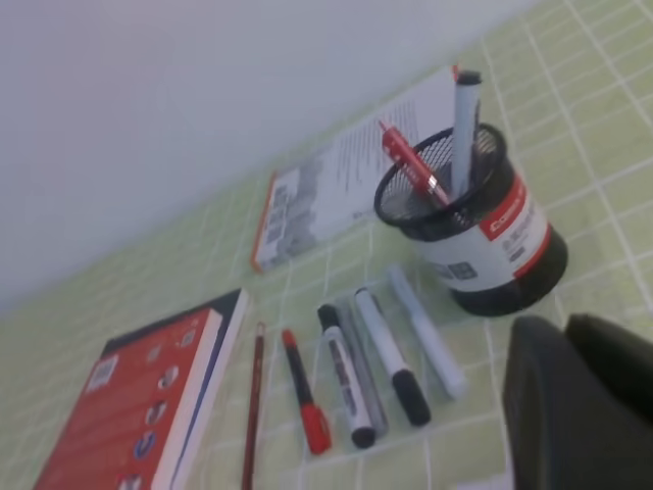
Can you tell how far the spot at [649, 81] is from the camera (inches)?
18.4 in.
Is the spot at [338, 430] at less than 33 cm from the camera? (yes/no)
No
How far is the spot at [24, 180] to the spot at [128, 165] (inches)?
Looks like 6.7 in.
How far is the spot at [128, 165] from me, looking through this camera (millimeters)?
The depth is 899 mm.
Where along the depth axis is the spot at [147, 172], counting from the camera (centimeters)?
It's 90.3 cm away.
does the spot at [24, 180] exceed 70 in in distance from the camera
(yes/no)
No
